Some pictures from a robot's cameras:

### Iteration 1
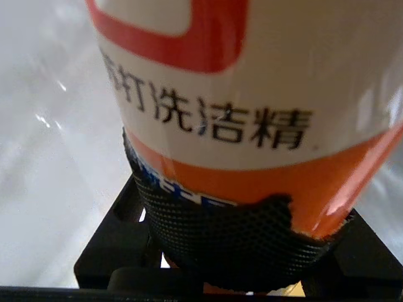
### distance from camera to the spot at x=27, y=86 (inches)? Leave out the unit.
14.2

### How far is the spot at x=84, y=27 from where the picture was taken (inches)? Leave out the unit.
14.5


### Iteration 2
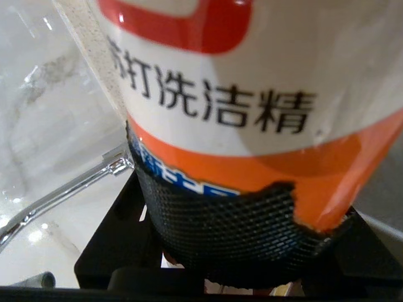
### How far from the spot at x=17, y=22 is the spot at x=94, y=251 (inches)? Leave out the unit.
17.0

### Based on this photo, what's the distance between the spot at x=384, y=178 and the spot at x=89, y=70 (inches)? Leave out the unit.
19.7

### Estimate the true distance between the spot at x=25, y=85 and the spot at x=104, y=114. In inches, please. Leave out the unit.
4.8

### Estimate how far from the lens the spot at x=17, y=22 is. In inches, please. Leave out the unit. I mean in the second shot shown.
14.9

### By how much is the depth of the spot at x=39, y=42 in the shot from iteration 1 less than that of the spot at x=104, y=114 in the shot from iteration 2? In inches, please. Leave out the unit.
4.5


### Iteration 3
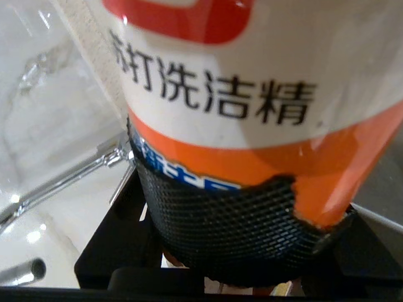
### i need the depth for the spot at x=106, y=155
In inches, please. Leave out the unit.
17.2

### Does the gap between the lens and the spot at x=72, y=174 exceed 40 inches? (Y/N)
N

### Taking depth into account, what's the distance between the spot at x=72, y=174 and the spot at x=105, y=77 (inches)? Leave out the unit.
6.6


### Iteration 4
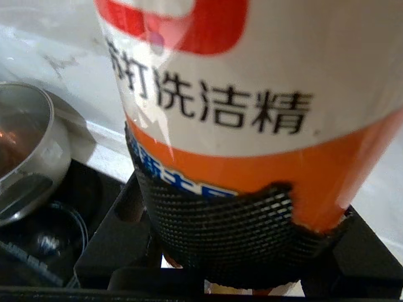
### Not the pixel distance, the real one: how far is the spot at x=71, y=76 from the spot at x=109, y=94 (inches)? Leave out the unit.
3.1


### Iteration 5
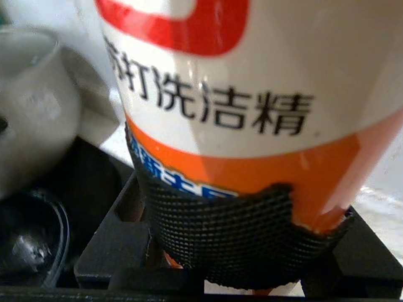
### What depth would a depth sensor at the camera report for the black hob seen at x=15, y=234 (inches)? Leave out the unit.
10.6

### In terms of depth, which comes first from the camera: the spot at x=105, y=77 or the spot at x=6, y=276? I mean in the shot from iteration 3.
spot at x=6, y=276

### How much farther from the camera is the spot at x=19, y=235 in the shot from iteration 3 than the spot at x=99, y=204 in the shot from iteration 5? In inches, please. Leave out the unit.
8.7

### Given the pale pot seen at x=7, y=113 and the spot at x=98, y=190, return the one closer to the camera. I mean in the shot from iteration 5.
pale pot seen at x=7, y=113

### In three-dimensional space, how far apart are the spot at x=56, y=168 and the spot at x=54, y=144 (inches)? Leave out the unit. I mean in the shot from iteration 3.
1.8

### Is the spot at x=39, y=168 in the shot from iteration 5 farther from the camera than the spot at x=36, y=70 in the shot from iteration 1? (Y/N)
N

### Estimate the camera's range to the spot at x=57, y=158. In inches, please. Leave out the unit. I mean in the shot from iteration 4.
18.0

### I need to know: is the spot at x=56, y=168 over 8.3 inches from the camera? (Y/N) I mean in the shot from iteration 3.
Y

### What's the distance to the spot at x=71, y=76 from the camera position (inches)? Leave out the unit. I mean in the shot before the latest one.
18.2

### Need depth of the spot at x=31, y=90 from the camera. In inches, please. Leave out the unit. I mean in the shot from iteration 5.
10.3

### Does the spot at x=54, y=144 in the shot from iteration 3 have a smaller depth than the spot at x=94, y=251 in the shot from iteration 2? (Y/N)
N

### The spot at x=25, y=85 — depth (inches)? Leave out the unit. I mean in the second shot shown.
16.1

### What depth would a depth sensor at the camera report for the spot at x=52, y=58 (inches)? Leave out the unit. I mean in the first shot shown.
14.6

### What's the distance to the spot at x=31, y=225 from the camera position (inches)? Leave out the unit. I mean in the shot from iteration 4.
18.0

